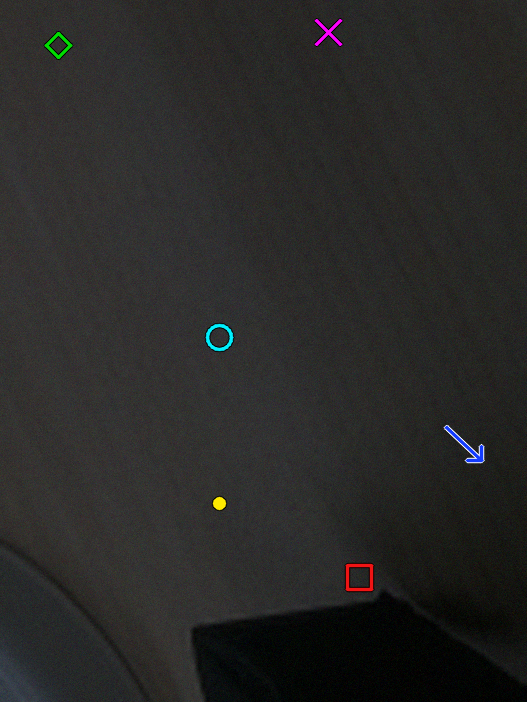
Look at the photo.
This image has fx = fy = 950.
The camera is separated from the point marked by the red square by 10.9 cm.
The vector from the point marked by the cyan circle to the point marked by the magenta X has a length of 3.7 cm.
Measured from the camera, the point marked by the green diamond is 11.3 cm away.
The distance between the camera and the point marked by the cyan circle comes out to 11.1 cm.
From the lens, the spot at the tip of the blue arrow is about 10.3 cm away.
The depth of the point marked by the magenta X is 10.1 cm.
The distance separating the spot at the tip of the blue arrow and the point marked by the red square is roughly 1.9 cm.
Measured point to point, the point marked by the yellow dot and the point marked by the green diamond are 5.9 cm apart.
